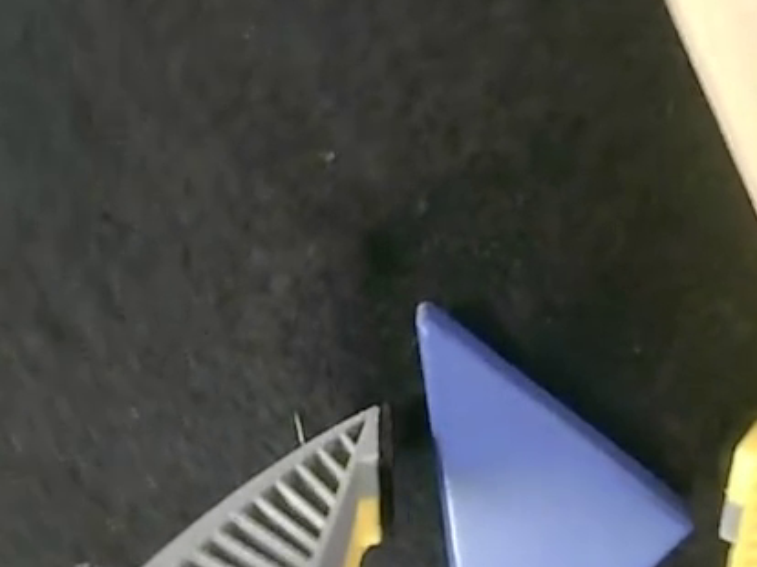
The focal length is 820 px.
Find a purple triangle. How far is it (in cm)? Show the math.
Position in the image: (518, 513)
Endpoints: (443, 520), (670, 490)
Apparent size = sqrt((670 - 443)**2 + (520 - 490)**2) = 229 px
Actual size ~ 3.4 cm
Distance = focal length * actual size / apparent size = 820 * 3.4 / 229 = 12.2 cm
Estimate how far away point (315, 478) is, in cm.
10.9
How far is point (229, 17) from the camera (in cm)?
12.1
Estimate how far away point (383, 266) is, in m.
0.125
